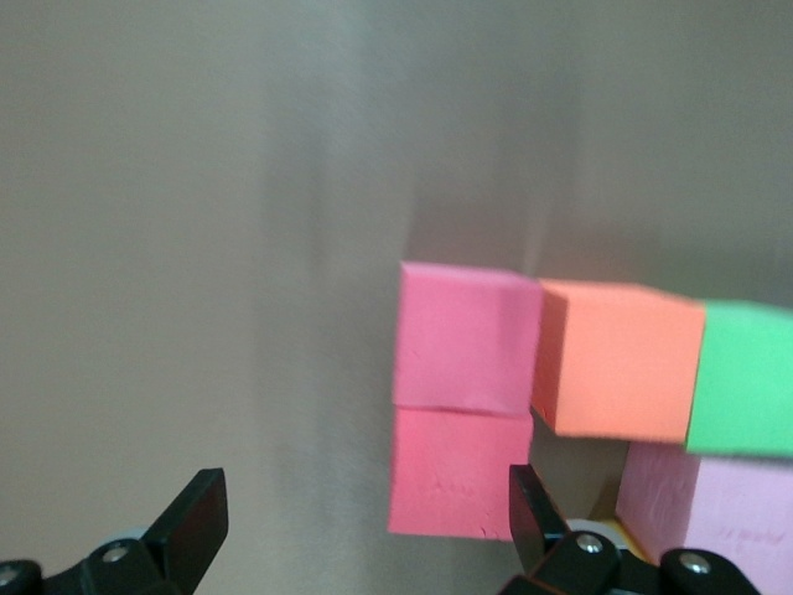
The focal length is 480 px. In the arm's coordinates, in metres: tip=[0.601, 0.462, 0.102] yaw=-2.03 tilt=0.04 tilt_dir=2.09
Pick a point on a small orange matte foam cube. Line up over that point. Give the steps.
Small orange matte foam cube: at (617, 356)
Where the gripper would land: (382, 379)
Offset right in the picture ≈ 0.101 m
Offset up in the picture ≈ 0.029 m
Picture right, in the arm's axes = (cos(yaw), sin(yaw)) = (cos(-2.03), sin(-2.03)) = (-0.443, -0.896)
Picture up, in the arm's axes = (-sin(yaw), cos(yaw)) = (0.896, -0.443)
Move = offset right × picture right + offset up × picture up = 0.101 × (-0.443, -0.896) + 0.029 × (0.896, -0.443) = (-0.019, -0.103) m
Target = tip + move = (0.601, 0.462) + (-0.019, -0.103) = (0.582, 0.359) m
Length of the move = √((-0.019)² + (-0.103)²) = 0.105 m
Lined up already (within 0.02 m)? 0.105 ≥ 0.02, so no
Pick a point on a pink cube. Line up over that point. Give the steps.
Pink cube: at (727, 507)
Where the gripper would land: (382, 379)
Offset right in the picture ≈ 0.158 m
Offset up in the picture ≈ -0.045 m
Picture right, in the arm's axes = (cos(yaw), sin(yaw)) = (cos(-2.03), sin(-2.03)) = (-0.443, -0.896)
Picture up, in the arm's axes = (-sin(yaw), cos(yaw)) = (0.896, -0.443)
Move = offset right × picture right + offset up × picture up = 0.158 × (-0.443, -0.896) + (-0.045) × (0.896, -0.443) = (-0.110, -0.122) m
Target = tip + move = (0.601, 0.462) + (-0.110, -0.122) = (0.491, 0.340) m
Length of the move = √((-0.110)² + (-0.122)²) = 0.164 m
Lined up already (within 0.02 m)? 0.164 ≥ 0.02, so no
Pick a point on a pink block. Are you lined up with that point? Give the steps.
Pink block: at (452, 459)
Where the gripper would land: (382, 379)
Offset right in the picture ≈ 0.033 m
Offset up in the picture ≈ -0.016 m
Picture right, in the arm's axes = (cos(yaw), sin(yaw)) = (cos(-2.03), sin(-2.03)) = (-0.443, -0.896)
Picture up, in the arm's axes = (-sin(yaw), cos(yaw)) = (0.896, -0.443)
Move = offset right × picture right + offset up × picture up = 0.033 × (-0.443, -0.896) + (-0.016) × (0.896, -0.443) = (-0.029, -0.022) m
Target = tip + move = (0.601, 0.462) + (-0.029, -0.022) = (0.572, 0.440) m
Length of the move = √((-0.029)² + (-0.022)²) = 0.036 m
Lined up (within 0.02 m)? 0.036 ≥ 0.02, so no
